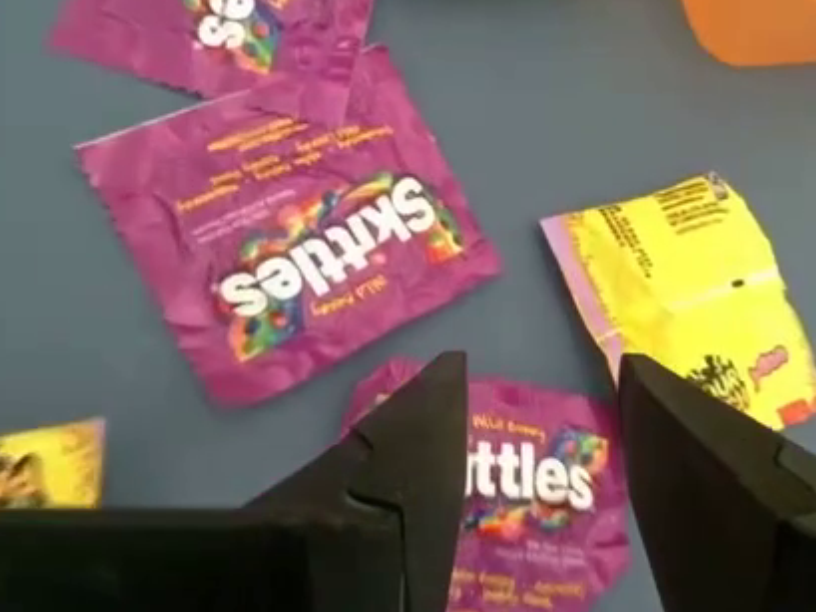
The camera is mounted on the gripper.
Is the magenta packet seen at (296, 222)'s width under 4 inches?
yes
